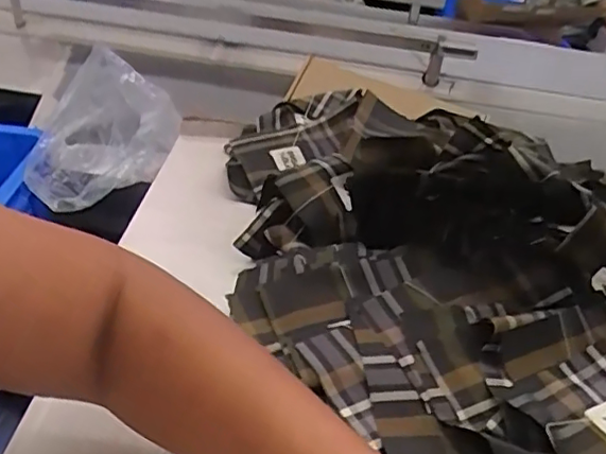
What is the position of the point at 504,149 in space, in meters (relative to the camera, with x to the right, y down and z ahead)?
(0.181, -0.070, 0.560)

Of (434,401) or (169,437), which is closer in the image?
(169,437)

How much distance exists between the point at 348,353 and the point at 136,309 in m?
0.161

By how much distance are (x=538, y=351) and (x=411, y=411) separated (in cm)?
10.9

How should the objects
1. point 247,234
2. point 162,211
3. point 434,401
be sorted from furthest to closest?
point 162,211 > point 247,234 > point 434,401

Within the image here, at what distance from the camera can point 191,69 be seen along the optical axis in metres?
1.366

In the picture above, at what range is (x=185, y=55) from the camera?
1399 mm

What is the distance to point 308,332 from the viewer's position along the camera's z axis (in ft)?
1.444

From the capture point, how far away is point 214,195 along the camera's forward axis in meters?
0.660

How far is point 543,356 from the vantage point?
1.456ft

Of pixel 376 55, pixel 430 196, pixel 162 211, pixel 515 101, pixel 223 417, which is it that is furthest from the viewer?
pixel 515 101

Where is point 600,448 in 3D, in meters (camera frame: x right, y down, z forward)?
(0.187, 0.139, 0.393)

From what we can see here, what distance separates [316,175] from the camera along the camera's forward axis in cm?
56.0

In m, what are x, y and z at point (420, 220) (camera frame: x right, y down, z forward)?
(0.098, -0.006, 0.517)

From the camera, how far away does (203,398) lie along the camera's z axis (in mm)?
309

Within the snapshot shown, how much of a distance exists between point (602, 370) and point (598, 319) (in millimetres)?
46

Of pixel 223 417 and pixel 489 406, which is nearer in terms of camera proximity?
pixel 223 417

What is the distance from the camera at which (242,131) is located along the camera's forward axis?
766 millimetres

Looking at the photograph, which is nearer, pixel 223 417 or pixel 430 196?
pixel 223 417

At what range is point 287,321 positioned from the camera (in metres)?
0.445

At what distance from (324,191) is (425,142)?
11.5cm

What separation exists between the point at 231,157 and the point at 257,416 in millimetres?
457

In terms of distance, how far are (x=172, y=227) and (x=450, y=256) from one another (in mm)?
286
